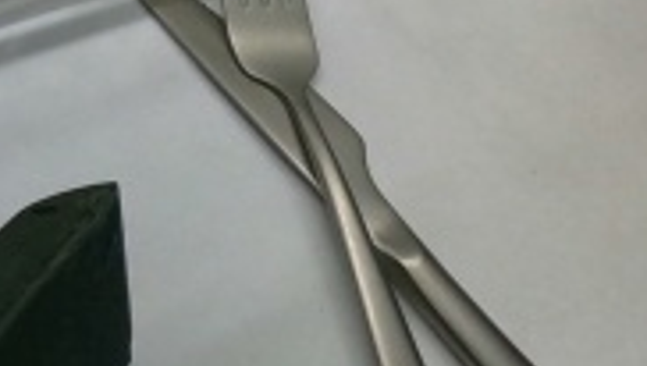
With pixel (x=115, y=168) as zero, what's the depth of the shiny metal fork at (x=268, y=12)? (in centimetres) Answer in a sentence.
The shiny metal fork at (x=268, y=12) sits 3.2 centimeters further back.
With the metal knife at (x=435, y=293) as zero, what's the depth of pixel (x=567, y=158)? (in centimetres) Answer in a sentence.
Pixel (x=567, y=158) sits 3.6 centimeters further back.
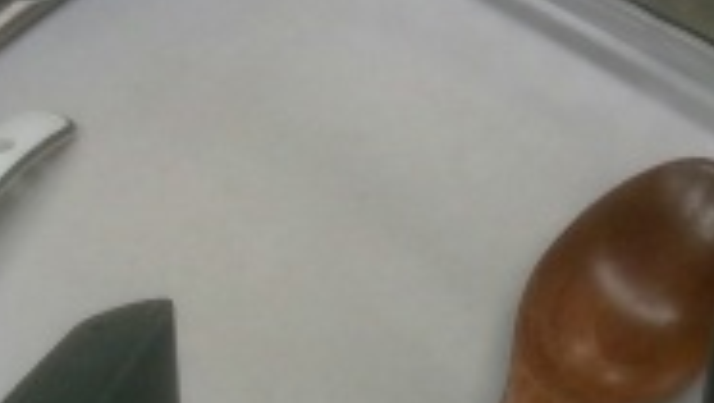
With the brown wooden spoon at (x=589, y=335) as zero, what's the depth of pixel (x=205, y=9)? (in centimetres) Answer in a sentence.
Pixel (x=205, y=9) sits 8.8 centimeters further back.
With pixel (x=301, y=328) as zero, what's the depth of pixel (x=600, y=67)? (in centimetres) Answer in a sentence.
Pixel (x=600, y=67) sits 3.8 centimeters further back.
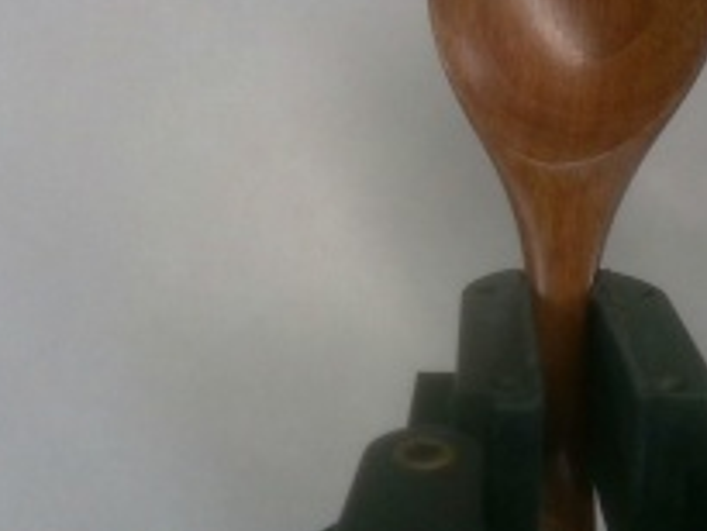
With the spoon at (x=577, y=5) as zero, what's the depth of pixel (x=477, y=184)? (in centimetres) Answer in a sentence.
Pixel (x=477, y=184) sits 8.2 centimeters further back.
